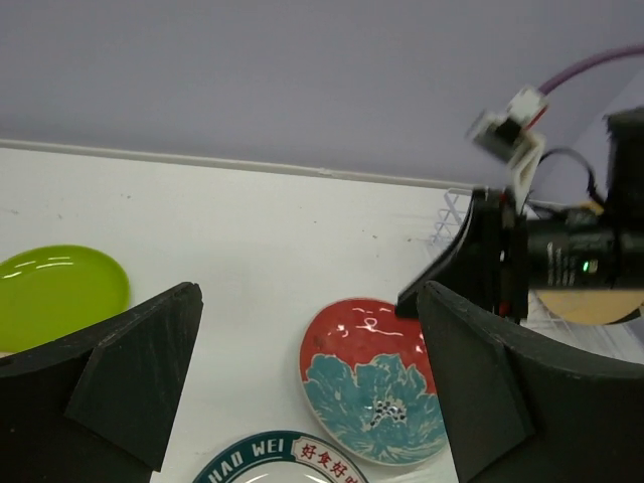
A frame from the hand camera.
The remaining forward travel before the fingers are even with the red plate located at (372, 387) is 3.3in.
Aligning the TCP with the red plate located at (372, 387) requires a shift to the right.
